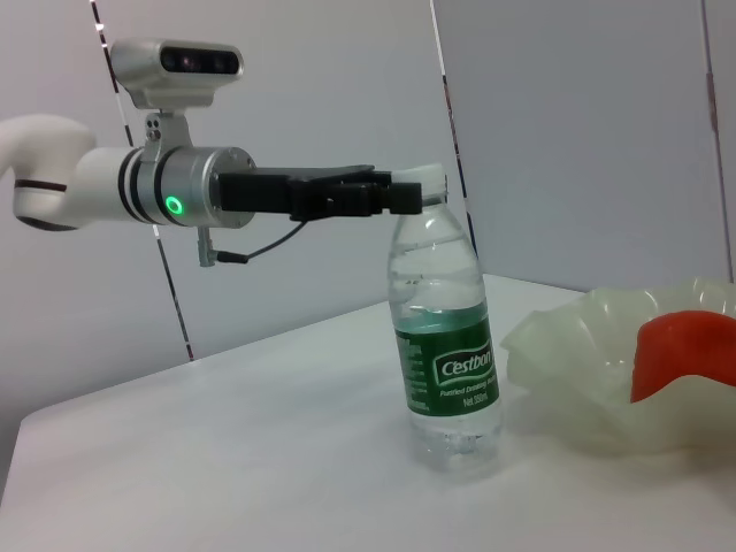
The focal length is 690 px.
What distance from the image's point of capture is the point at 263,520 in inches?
16.96

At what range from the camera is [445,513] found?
1.304ft

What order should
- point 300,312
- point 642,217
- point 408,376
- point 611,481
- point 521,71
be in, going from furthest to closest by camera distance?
point 300,312 > point 521,71 > point 642,217 > point 408,376 > point 611,481

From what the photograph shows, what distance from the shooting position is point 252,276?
877mm

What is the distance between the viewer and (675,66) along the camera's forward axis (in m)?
0.589

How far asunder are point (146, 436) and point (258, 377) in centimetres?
12.9

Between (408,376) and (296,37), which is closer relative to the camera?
(408,376)

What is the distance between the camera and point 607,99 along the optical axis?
0.668 metres

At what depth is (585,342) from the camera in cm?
54.2

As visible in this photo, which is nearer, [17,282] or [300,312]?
[17,282]

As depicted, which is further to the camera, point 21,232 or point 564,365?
point 21,232

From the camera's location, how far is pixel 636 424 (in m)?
0.398

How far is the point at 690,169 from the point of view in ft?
1.982

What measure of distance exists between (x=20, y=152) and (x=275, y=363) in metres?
0.342

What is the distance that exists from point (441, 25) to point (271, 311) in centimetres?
42.3

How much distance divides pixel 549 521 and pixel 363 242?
0.587 meters

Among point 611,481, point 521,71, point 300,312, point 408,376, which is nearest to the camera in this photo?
point 611,481

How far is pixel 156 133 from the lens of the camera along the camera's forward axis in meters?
0.469

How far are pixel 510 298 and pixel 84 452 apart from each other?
46.7cm

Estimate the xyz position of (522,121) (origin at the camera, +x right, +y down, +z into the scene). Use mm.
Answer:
(166, -178, 793)

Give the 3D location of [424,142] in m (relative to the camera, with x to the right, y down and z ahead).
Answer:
(0.065, -0.182, 0.930)

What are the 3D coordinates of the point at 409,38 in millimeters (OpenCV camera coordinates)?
(44, -309, 904)

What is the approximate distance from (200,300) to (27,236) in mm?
203
